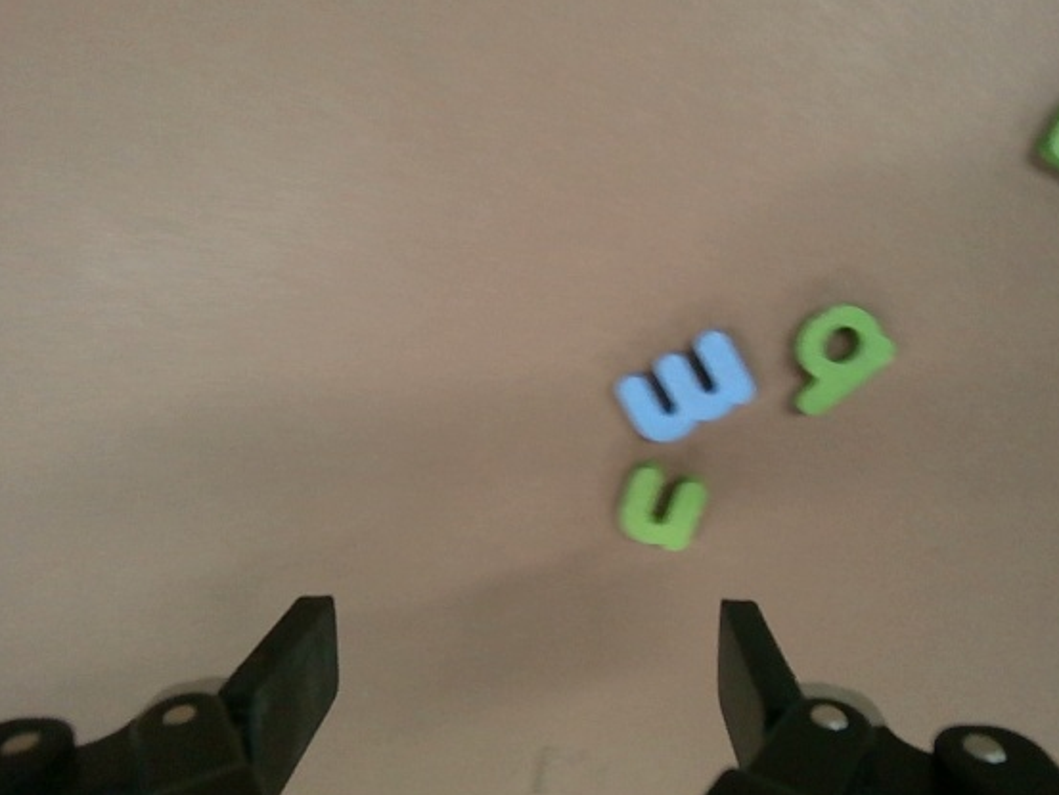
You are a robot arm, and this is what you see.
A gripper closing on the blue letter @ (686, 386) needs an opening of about one inch.
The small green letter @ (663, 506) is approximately one inch in width.
